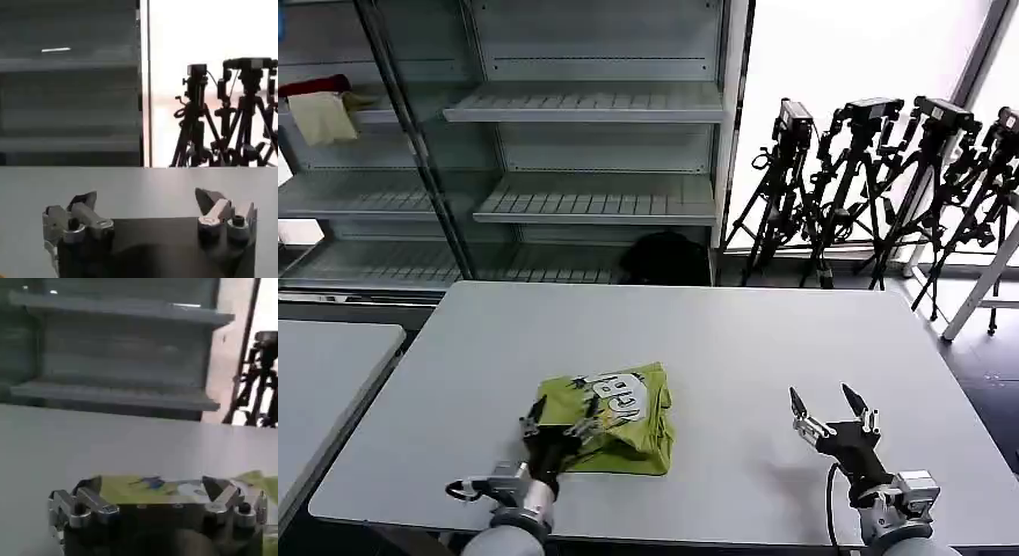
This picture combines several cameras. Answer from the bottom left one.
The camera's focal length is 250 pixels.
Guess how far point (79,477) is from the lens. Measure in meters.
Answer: 0.32m
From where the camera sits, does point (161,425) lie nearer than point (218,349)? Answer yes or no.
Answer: yes
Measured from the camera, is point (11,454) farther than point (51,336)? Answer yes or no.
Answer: no
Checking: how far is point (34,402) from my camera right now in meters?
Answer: 1.37m
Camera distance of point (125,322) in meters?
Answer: 1.31m
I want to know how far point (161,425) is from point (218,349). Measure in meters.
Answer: 0.81m
